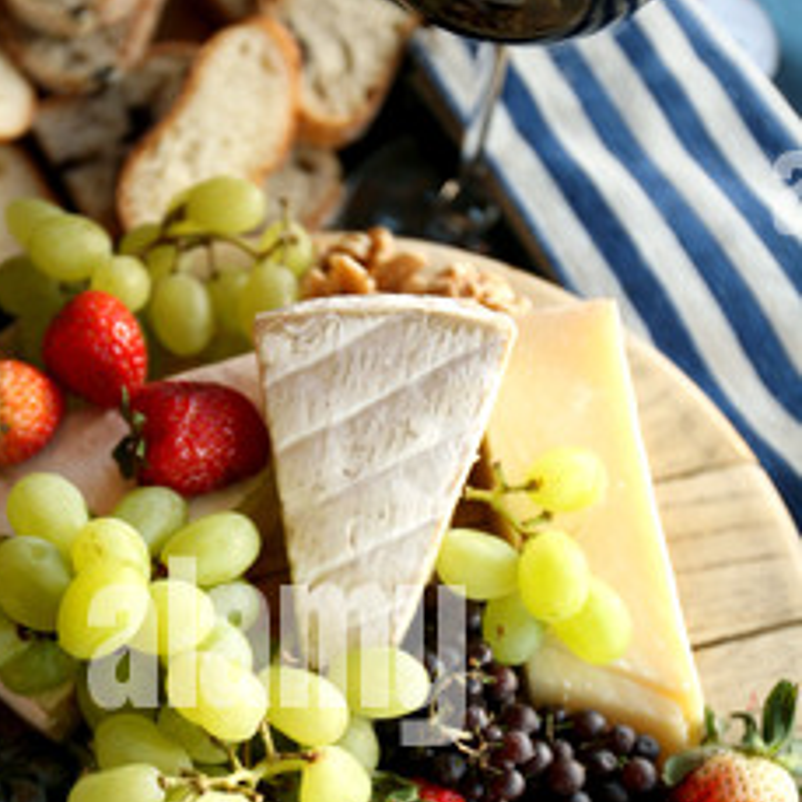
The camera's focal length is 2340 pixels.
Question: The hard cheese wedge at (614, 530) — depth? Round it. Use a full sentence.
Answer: In camera coordinates, the hard cheese wedge at (614, 530) has a depth of 73 cm.

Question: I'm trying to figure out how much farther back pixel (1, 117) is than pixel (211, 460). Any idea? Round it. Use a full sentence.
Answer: The offset in depth of pixel (1, 117) relative to pixel (211, 460) is 16 cm.

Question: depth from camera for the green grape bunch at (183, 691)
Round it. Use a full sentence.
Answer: The estimated depth of the green grape bunch at (183, 691) from the camera is 66 cm.

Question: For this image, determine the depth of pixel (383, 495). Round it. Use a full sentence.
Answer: Along the camera's viewing axis, pixel (383, 495) is 72 cm out.

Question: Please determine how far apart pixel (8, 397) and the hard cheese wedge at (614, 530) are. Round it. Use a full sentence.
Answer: The Euclidean distance from pixel (8, 397) to the hard cheese wedge at (614, 530) measures 19 cm.

